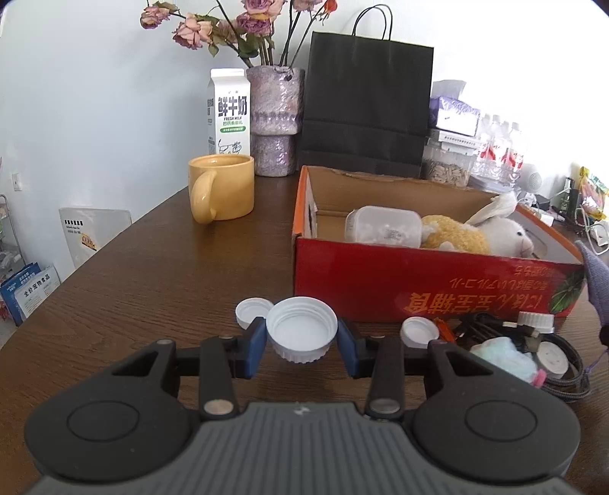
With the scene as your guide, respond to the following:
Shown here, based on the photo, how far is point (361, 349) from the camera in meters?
0.100

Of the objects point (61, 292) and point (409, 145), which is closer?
point (61, 292)

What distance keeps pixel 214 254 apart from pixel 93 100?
0.811 m

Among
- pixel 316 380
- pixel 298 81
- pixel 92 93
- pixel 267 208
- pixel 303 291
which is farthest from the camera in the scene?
pixel 92 93

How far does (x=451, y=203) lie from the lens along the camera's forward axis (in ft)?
1.270

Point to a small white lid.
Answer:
[249,310]

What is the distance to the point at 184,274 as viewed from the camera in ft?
0.851

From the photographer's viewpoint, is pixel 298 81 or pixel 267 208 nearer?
pixel 267 208

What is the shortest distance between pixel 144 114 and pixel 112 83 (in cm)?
17.4

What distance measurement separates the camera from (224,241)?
0.323m

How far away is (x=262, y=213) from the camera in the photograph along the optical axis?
40.2 centimetres

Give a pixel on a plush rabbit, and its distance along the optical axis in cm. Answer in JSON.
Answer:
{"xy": [495, 232], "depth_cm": 23.5}

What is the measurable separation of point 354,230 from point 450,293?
0.097 meters

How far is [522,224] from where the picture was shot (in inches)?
12.58

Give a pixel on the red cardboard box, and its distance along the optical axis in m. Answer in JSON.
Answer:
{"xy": [419, 289], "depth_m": 0.195}

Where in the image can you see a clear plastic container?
(383, 224)

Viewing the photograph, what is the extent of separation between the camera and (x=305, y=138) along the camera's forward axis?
54.4 cm

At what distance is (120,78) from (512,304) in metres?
0.994

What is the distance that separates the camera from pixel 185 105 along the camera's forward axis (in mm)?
624

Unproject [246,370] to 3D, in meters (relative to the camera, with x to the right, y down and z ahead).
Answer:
(-0.020, 0.042, 0.096)

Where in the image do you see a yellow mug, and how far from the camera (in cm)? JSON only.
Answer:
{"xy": [223, 188], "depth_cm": 35.0}

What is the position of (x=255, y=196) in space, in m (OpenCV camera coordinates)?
(-0.079, -0.098, 0.470)

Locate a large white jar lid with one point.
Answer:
(302, 328)
